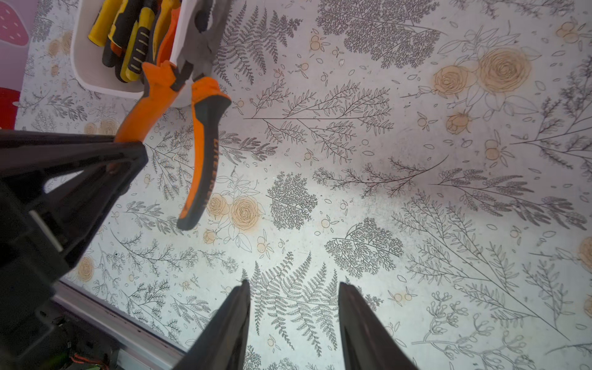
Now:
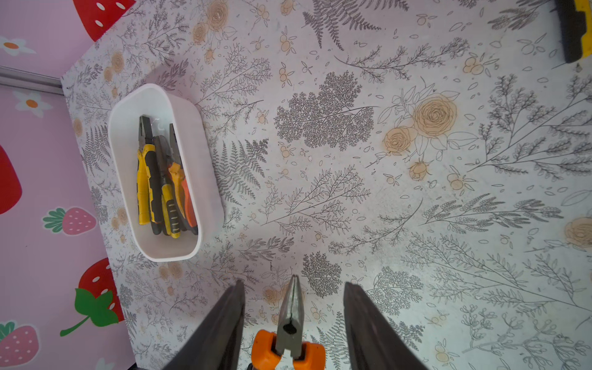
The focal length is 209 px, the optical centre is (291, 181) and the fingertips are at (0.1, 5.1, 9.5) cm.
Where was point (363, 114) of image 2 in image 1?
[426, 37]
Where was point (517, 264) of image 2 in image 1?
[515, 264]
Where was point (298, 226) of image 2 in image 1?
[289, 136]
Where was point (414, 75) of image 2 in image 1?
[502, 16]
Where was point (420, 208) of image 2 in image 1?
[440, 165]
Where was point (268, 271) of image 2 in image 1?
[226, 176]
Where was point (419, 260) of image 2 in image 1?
[412, 223]
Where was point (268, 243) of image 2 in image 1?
[243, 143]
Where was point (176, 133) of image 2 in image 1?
out of view
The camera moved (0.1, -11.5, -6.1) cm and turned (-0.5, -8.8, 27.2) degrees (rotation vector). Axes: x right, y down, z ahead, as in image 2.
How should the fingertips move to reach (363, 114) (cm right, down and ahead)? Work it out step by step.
Same point in image 1: (426, 37)
Lens distortion: small
Corrected for the turn = (426, 37) rotated by (0.5, 8.8, -27.2) degrees = (382, -37)
Disparity in y = -37 − 114 = -151 px
Pixels from centre = -37 − 181 = -218 px
Depth = (focal length × move down − pixels from centre × move ahead) / disparity = (209 × (-11.5) − (-218) × (-6.1)) / (-151) = (-2403.5 − 1329.8) / (-151) = -3733.3 / (-151) = 24.7 cm
Right of the camera ≈ 8.6 cm
Down from the camera ≈ -7.3 cm
From the fingertips = (right, down, depth) − fingertips = (8.6, -7.3, 24.7) − (0.1, 5.1, 9.5) = (8.5, -12.4, 15.2) cm
If I closed now, would that point be between the fingertips? no
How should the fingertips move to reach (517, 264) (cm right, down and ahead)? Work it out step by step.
Same point in image 1: (515, 264)
Lens distortion: small
Corrected for the turn = (515, 264) rotated by (0.5, 8.8, -27.2) degrees = (615, 135)
Disparity in y = 135 − 264 = -129 px
Pixels from centre = 135 − 181 = -46 px
Depth = (focal length × move down − pixels from centre × move ahead) / disparity = (209 × (-11.5) − (-46) × (-6.1)) / (-129) = (-2403.5 − 280.6) / (-129) = -2684.1 / (-129) = 20.8 cm
Right of the camera ≈ 22.6 cm
Down from the camera ≈ 7.8 cm
From the fingertips = (right, down, depth) − fingertips = (22.6, 7.8, 20.8) − (0.1, 5.1, 9.5) = (22.5, 2.7, 11.3) cm
If I closed now, would that point be between the fingertips? no
